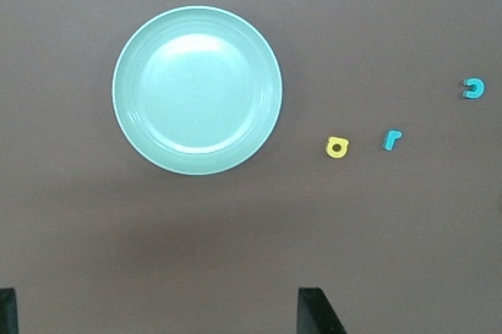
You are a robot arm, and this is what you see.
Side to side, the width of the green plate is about 20 centimeters.
